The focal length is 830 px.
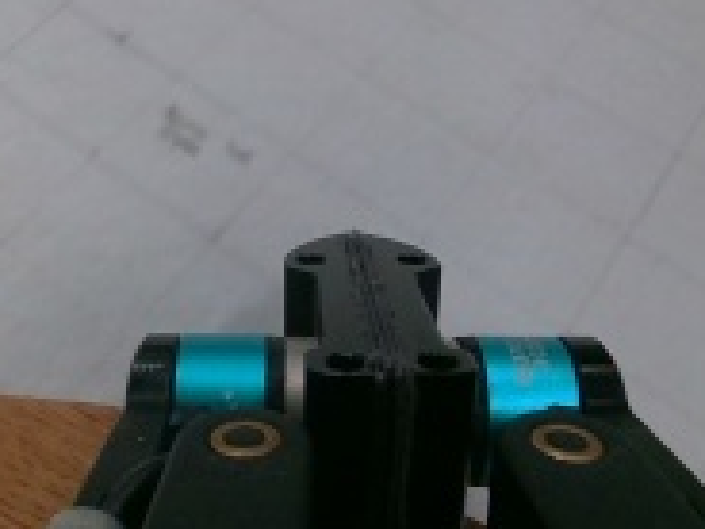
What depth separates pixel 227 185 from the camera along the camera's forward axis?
0.124m

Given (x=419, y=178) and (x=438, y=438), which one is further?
(x=419, y=178)

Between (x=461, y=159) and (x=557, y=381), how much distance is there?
6.2cm

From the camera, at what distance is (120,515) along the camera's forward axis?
6.0 centimetres

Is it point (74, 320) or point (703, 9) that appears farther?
point (703, 9)

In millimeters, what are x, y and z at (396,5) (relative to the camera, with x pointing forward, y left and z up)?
(145, -7, 45)

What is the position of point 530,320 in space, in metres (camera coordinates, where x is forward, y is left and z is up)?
(0.121, -0.025, -0.008)

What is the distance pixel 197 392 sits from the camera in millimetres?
71

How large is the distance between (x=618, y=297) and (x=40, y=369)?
0.082 metres

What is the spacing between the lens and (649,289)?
0.126 metres

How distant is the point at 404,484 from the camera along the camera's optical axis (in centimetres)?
7.0

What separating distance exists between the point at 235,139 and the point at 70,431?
0.051 meters

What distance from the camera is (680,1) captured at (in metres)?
0.155

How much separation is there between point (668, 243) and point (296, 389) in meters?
0.080

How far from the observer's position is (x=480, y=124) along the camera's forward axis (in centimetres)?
13.6

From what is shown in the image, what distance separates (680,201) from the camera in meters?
0.135

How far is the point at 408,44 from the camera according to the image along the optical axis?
0.141 meters

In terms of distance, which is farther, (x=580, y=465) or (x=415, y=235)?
(x=415, y=235)

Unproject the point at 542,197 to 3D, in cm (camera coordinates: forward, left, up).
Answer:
(13.1, -2.9, 1.0)

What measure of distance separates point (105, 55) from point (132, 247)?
0.036 m

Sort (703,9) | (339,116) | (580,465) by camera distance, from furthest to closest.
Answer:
(703,9)
(339,116)
(580,465)

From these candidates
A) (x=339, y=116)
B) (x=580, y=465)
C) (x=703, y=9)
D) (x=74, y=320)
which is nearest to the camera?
(x=580, y=465)
